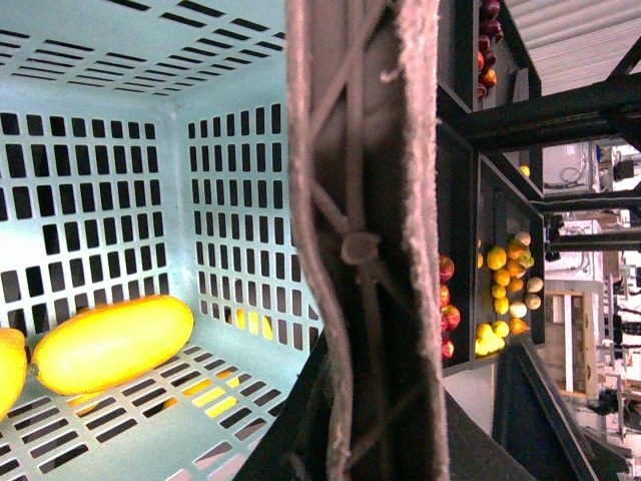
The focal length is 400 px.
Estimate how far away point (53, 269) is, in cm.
27.4
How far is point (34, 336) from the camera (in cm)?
26.9
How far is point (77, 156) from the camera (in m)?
0.28
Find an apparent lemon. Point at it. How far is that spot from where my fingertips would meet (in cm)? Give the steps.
Where the fingertips would meet: pixel (360, 318), depth ≈ 10.2 cm
Apparent lemon: pixel (110, 340), depth ≈ 27.3 cm
Forward = object depth - fingertip depth = 27.3 - 10.2 = 17.1 cm
Right of the fingertips ≈ -15.5 cm
Down from the fingertips ≈ 4.7 cm
Total distance = sqrt(forward^2 + right^2 + down^2) = sqrt(17.1^2 + (-15.5)^2 + 4.7^2) = 23.6 cm
